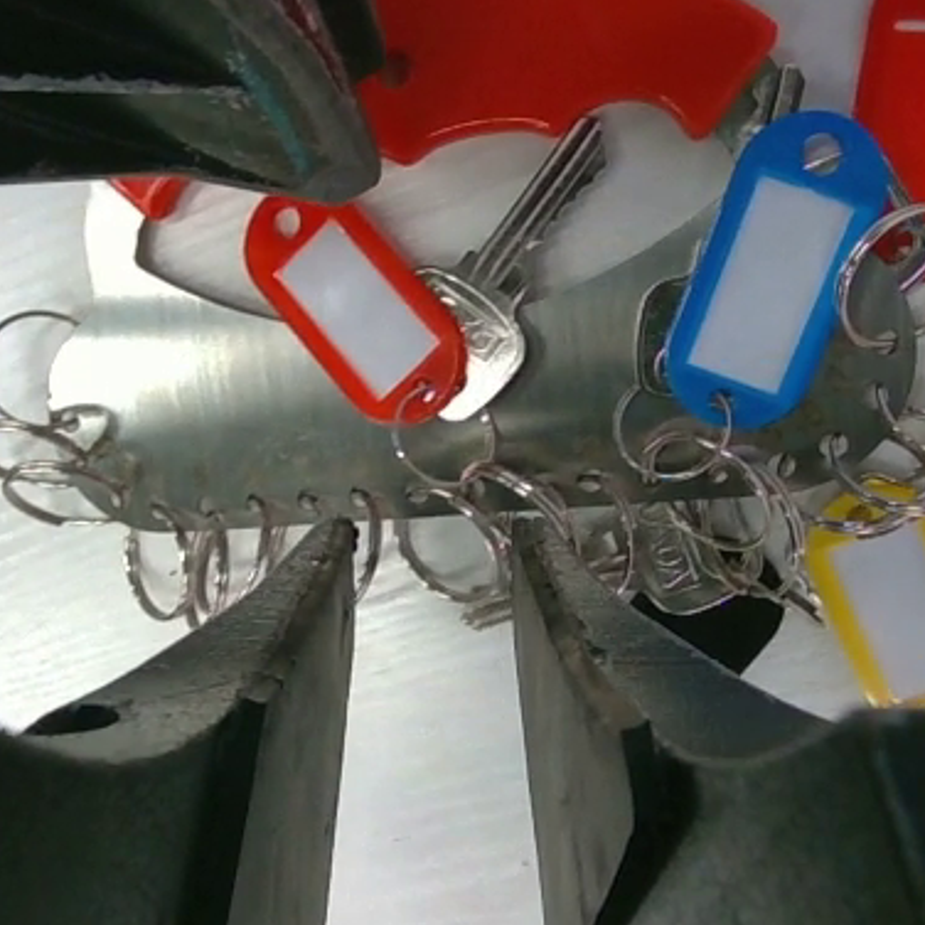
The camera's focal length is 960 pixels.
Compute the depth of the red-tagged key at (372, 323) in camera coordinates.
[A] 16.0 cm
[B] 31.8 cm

A

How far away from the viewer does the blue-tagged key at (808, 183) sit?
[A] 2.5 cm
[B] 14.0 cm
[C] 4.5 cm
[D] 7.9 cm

B

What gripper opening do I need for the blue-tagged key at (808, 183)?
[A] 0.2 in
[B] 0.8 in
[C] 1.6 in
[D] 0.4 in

B

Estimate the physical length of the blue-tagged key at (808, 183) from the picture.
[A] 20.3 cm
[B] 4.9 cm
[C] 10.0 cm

B

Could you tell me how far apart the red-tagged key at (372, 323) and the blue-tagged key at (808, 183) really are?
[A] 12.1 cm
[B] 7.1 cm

B

